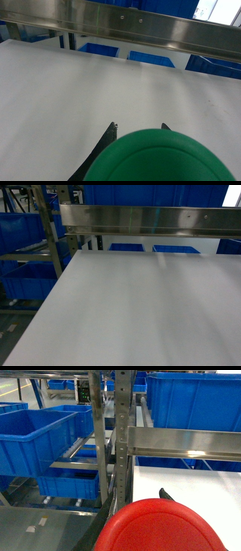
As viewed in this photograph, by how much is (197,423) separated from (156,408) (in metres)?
0.137

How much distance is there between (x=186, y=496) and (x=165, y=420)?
0.828ft

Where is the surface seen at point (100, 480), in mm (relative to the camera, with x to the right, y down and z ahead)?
(-119, 86, 770)

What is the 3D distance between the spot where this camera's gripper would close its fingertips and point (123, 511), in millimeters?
26

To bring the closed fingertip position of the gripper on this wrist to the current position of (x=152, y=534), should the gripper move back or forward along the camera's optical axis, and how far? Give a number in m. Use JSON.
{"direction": "back", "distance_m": 0.034}

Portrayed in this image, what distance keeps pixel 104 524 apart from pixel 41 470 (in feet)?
2.010

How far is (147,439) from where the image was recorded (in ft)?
1.595

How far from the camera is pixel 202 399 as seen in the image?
43.5 cm

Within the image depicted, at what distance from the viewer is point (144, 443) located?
49.5cm

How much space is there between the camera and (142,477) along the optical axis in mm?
556

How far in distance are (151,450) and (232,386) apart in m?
0.283

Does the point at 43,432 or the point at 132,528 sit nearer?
the point at 132,528

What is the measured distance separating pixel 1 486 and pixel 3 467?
48.7 cm

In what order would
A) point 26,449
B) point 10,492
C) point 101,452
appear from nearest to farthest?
1. point 26,449
2. point 101,452
3. point 10,492

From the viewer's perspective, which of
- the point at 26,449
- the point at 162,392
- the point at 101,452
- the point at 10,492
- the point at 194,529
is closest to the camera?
the point at 194,529

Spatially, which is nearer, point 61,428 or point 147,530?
point 147,530

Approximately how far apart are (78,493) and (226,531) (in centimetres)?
85.0

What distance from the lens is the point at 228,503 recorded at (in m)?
0.478

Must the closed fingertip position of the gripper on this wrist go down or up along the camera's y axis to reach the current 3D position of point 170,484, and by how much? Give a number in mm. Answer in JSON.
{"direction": "down", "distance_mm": 50}

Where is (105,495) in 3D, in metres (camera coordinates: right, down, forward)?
(-0.103, 0.175, 0.839)

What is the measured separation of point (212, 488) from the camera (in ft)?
1.716

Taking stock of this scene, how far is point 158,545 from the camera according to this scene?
0.064 m

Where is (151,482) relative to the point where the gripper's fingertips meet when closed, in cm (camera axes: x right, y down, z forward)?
(9.1, 4.3, 44.2)

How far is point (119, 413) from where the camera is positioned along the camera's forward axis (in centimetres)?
57.5

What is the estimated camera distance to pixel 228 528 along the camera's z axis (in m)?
0.415

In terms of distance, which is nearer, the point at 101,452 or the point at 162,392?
the point at 162,392

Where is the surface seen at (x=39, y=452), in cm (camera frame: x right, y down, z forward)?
(-31.7, -4.4, 57.0)
